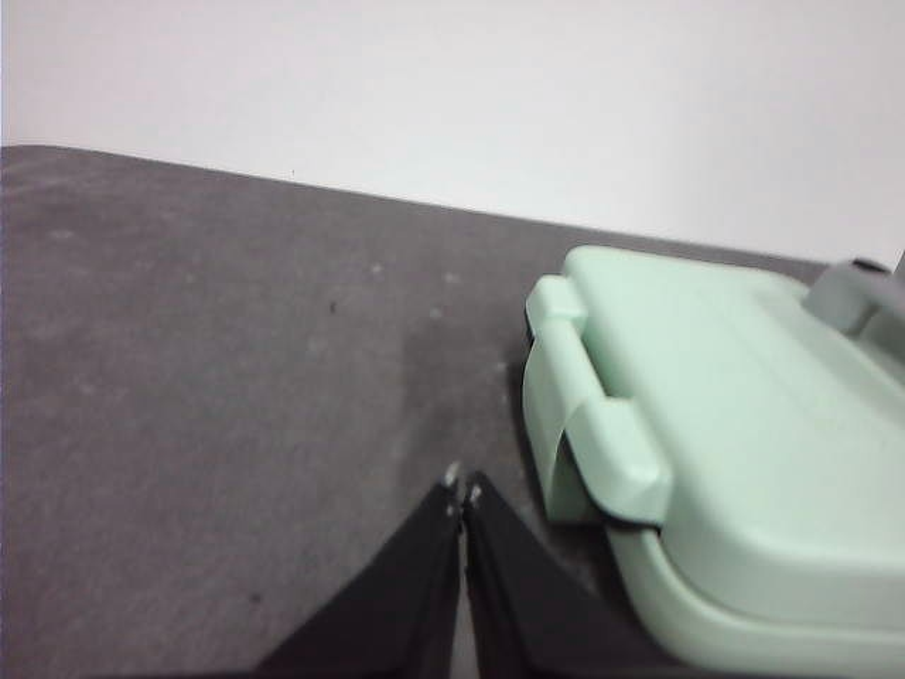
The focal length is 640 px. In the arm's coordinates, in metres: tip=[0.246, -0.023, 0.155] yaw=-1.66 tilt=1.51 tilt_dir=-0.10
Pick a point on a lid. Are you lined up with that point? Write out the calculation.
Lid: pixel (768, 449)
Where the gripper would land if lowered straight down: below the picture
Offset right in the picture ≈ 0.124 m
Offset up in the picture ≈ 0.107 m
Picture right, in the arm's axes = (cos(yaw), sin(yaw)) = (cos(-1.66), sin(-1.66)) = (-0.089, -0.996)
Picture up, in the arm's axes = (-sin(yaw), cos(yaw)) = (0.996, -0.089)
Move = offset right · picture right + offset up · picture up = 0.124 · (-0.089, -0.996) + 0.107 · (0.996, -0.089) = (0.096, -0.133) m
Goal = tip + move = (0.246, -0.023) + (0.096, -0.133) = (0.342, -0.156) m
Distance to move = √(0.096² + (-0.133)²) = 0.164 m
Lined up (within 0.02 m)? 0.164 ≥ 0.02, so no
